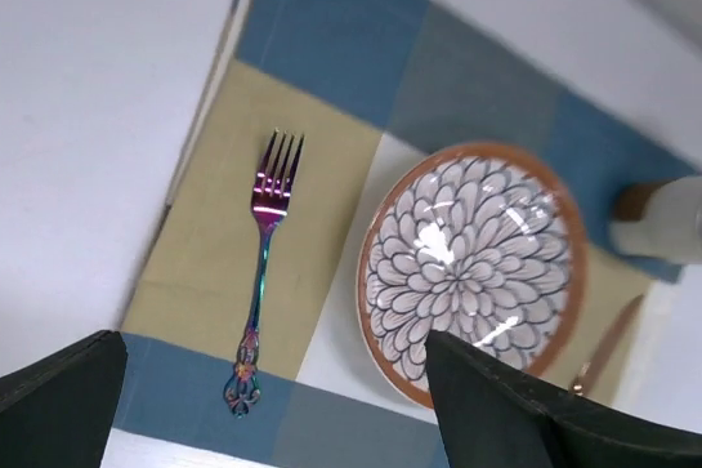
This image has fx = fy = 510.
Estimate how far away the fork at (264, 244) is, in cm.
36.3
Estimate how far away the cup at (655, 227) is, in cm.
42.8
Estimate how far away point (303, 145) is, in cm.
35.5
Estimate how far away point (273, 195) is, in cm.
35.1
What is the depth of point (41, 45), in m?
0.301
